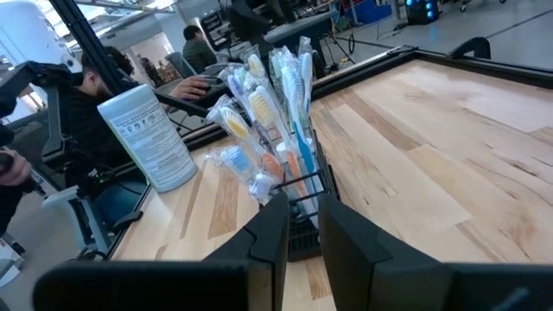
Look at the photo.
Query: Depth-wise, the white labelled bottle at (133, 113) or the toothbrush at (237, 125): which comes first?
(1) the white labelled bottle
(2) the toothbrush
Result: 2
Query: Determine whether the white labelled bottle at (133, 113) is narrower than 6 centimeters.
(1) No
(2) Yes
Result: 1
Query: longest dimension the white labelled bottle at (133, 113)
(1) 21 centimeters
(2) 40 centimeters
Result: 1
Query: need distance the white labelled bottle at (133, 113) to the toothbrush at (237, 125)
(1) 39 centimeters
(2) 305 centimeters
(3) 78 centimeters
(4) 154 centimeters
Result: 1
